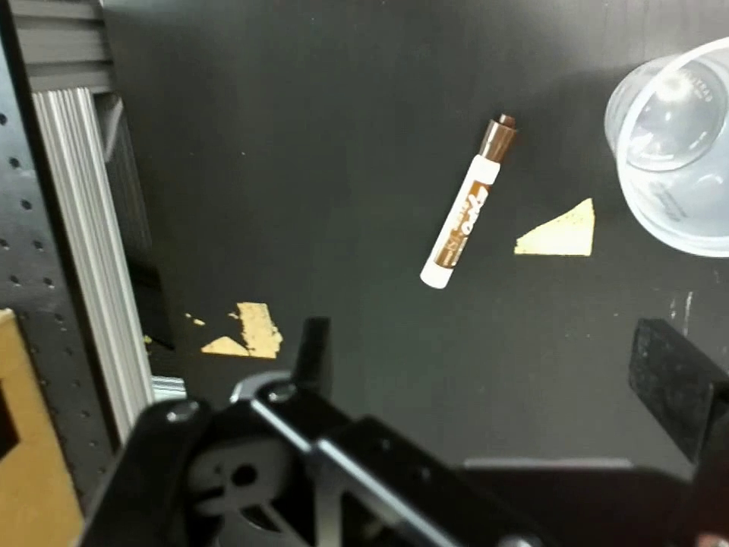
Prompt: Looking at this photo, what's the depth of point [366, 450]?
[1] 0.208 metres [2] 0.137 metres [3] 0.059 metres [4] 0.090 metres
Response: [4]

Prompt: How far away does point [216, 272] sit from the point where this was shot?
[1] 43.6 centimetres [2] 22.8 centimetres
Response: [1]

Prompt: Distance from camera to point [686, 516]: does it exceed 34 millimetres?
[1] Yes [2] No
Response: [1]

